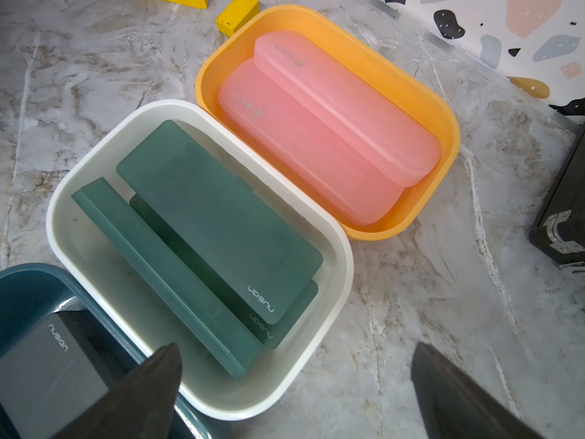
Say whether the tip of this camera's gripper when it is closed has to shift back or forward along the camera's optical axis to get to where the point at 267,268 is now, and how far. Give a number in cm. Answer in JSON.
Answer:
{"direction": "forward", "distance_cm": 10.7}

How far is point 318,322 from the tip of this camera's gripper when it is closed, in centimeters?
10.2

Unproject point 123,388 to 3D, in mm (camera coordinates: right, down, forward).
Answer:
(-48, 45, 71)

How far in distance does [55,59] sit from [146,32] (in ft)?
0.391

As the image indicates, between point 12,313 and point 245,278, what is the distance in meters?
0.209

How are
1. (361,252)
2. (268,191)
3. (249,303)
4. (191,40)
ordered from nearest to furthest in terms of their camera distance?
(249,303) → (268,191) → (361,252) → (191,40)

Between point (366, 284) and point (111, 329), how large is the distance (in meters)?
0.224

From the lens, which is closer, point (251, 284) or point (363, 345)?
point (251, 284)

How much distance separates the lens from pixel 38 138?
29.7 centimetres

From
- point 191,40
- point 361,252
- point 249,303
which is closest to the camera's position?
point 249,303

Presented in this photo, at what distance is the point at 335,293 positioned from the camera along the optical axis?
0.642 ft

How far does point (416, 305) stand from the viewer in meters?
0.252

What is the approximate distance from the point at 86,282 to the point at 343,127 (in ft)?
0.806

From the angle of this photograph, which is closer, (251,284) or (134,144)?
(251,284)

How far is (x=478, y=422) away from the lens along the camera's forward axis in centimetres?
6.3

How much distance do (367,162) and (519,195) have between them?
7.80 inches

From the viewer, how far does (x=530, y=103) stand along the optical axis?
0.323 m

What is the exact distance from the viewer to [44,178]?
0.285m

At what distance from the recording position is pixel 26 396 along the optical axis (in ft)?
0.675

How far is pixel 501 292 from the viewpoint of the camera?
25.5cm

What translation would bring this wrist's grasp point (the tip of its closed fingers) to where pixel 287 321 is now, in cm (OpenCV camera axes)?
(-0.7, 3.4, 12.2)

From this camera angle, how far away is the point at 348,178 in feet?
0.786

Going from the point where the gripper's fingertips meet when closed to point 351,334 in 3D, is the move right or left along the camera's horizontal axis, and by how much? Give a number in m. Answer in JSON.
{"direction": "right", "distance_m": 0.057}

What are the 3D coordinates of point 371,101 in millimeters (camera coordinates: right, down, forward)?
(78, -109, 241)

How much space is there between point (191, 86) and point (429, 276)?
1.163 ft

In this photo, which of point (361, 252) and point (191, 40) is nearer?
point (361, 252)

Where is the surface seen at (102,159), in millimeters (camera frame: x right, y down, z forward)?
(-170, -50, 223)
